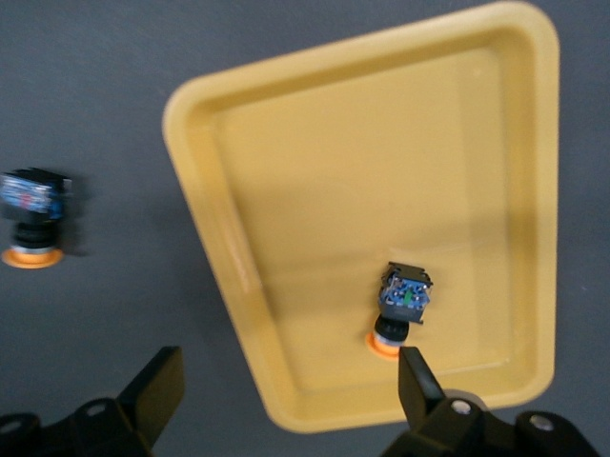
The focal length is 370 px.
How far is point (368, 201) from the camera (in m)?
0.299
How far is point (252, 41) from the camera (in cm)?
26.2
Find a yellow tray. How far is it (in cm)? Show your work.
Position in the image: (398, 145)
Edges: (215, 275), (556, 191)
Size in the image = √((556 - 215)² + (275 - 191)²) = 351 px
True size ≈ 26.5 cm
Depth = focal length × true size / size in the image = 370 × 26.5 / 351 = 27.9 cm
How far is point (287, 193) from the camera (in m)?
0.299
